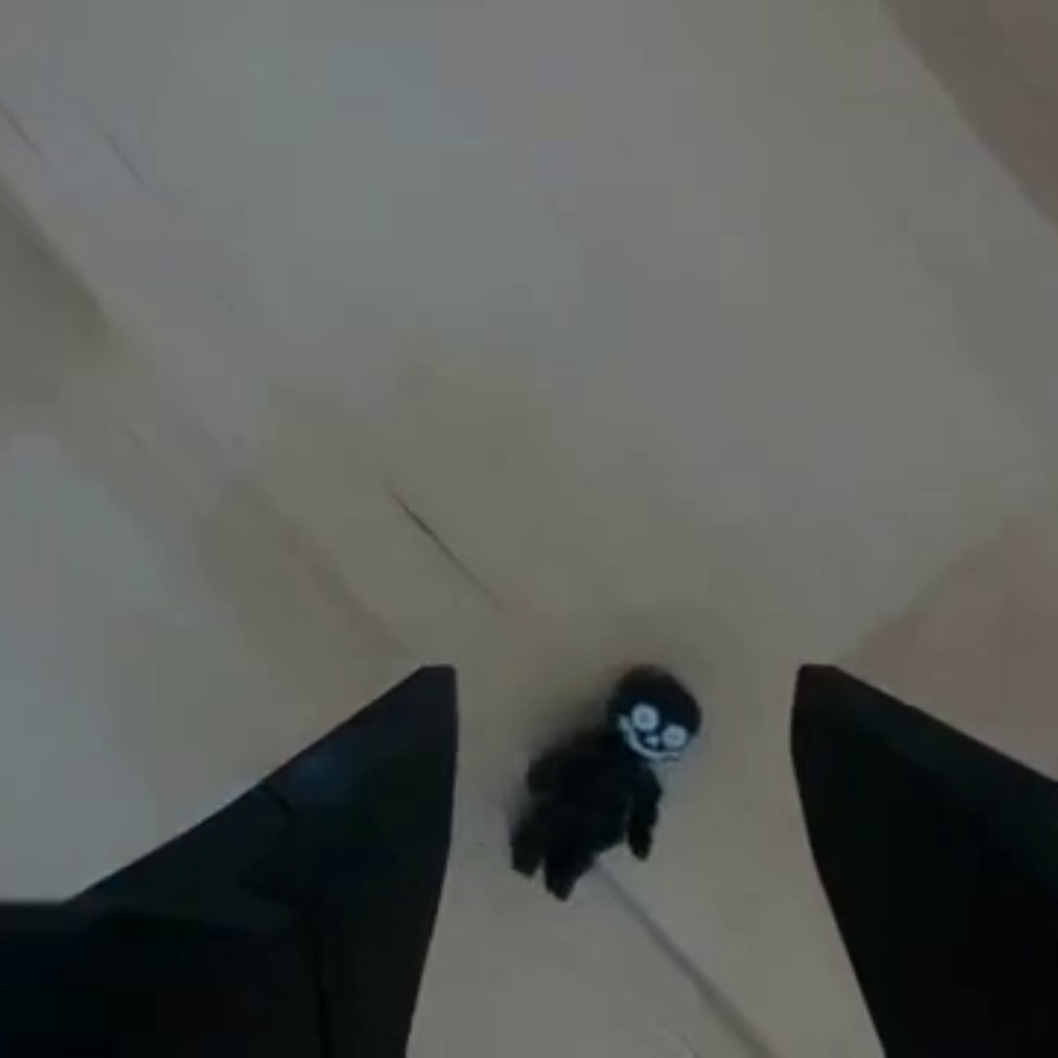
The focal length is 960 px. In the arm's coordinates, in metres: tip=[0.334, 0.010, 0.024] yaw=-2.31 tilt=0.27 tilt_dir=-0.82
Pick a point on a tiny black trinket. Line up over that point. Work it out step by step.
Tiny black trinket: pixel (601, 780)
Going straight down, the gripper lands at: (610, 640)
Error right in the picture: about -0.002 m
Error up in the picture: about -0.018 m
Picture right, in the arm's axes = (cos(yaw), sin(yaw)) = (cos(-2.31), sin(-2.31)) = (-0.674, -0.739)
Picture up, in the arm's axes = (-sin(yaw), cos(yaw)) = (0.739, -0.674)
Move = error right * picture right + error up * picture up = -0.002 * (-0.674, -0.739) + (-0.018) * (0.739, -0.674) = (-0.012, 0.014) m
Target = tip + move = (0.334, 0.010) + (-0.012, 0.014) = (0.322, 0.024) m
Distance to move = sqrt((-0.012)^2 + 0.014^2) = 0.018 m
Lined up already (within 0.02 m)? 0.018 < 0.02, so yes
